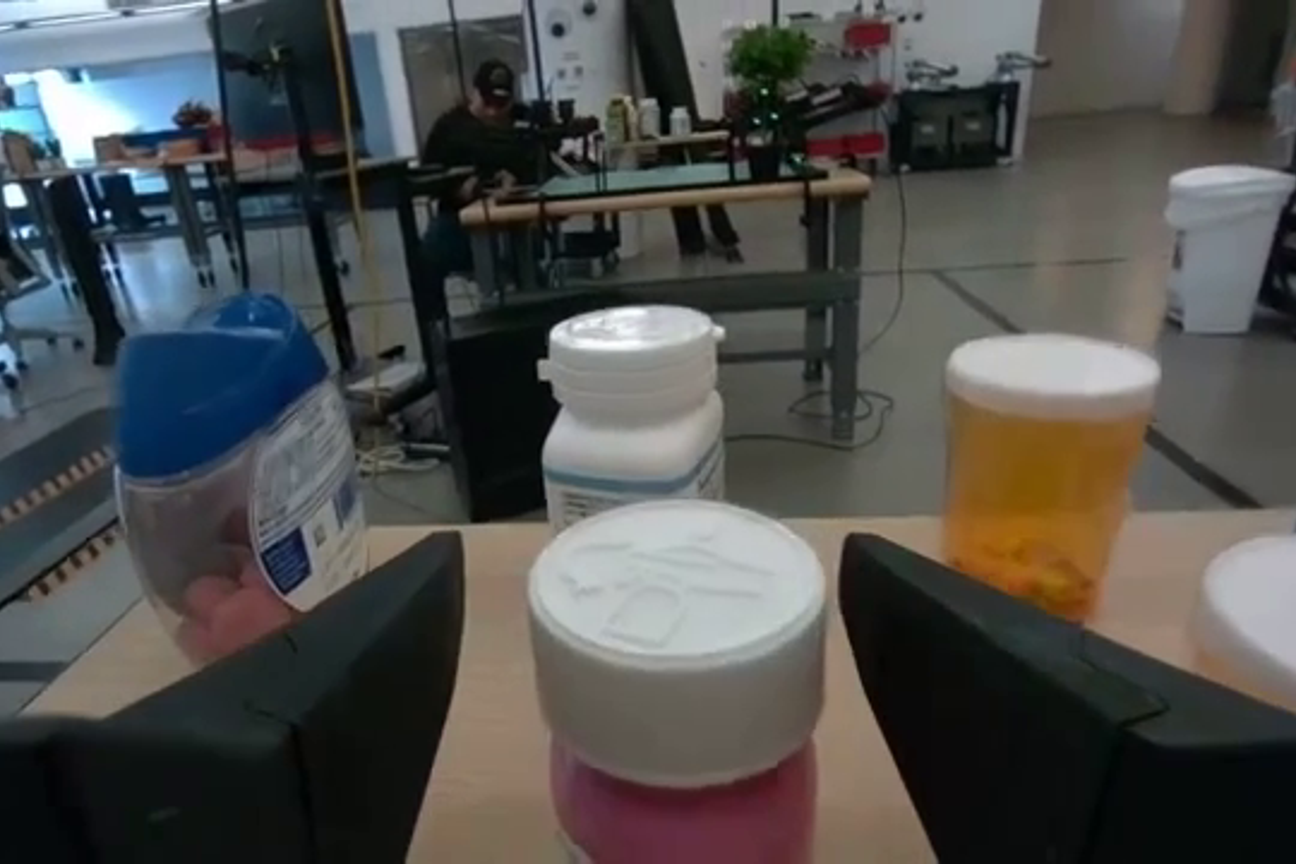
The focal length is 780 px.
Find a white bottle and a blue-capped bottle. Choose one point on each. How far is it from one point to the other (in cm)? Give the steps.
White bottle: at (634, 411), depth ≈ 17.5 cm
Blue-capped bottle: at (241, 490), depth ≈ 18.0 cm
Gap in the image plane ≈ 9.3 cm
Depth gap = 18.0 - 17.5 = 0.5 cm
Total distance = sqrt(gap in the image plane^2 + depth gap^2) = sqrt(9.3^2 + 0.5^2) = 9.3 cm
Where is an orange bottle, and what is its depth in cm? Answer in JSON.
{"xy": [1047, 469], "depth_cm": 18.0}
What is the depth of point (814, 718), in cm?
9.0
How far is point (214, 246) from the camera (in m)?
4.77
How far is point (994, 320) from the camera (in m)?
3.50
